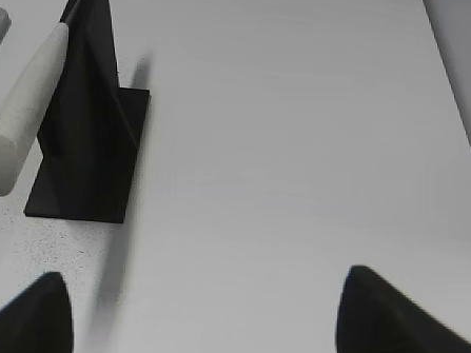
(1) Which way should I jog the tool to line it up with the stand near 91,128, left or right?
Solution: The stand near 91,128 is positioned to the gripper's left.
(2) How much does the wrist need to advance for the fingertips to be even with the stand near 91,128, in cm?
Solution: The forward distance from the fingertips along the gripper's axis to the stand near 91,128 is 28.3 cm.
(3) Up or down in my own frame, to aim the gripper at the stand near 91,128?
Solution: To aim directly at the stand near 91,128, the end effector must shift, in its own frame, down.
